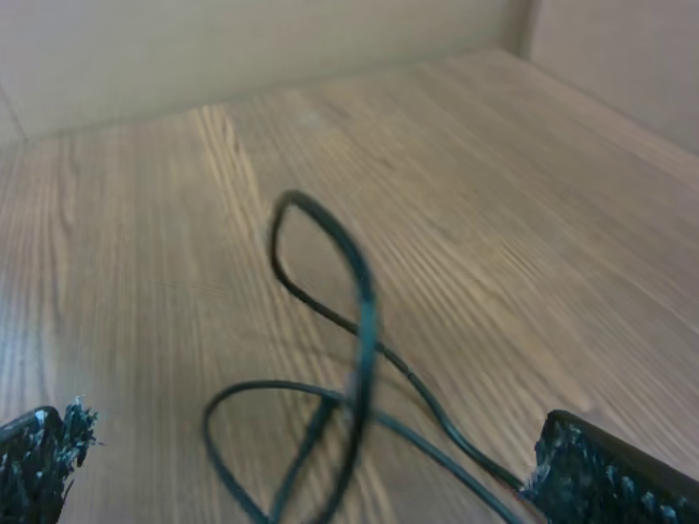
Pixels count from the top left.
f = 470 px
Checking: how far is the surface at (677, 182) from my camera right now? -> ~0.410 m
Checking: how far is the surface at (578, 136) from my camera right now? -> ~0.471 m
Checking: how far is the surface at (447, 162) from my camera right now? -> ~0.442 m
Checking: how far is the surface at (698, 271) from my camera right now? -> ~0.334 m
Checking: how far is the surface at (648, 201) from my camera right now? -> ~0.392 m
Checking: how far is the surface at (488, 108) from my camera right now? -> ~0.519 m
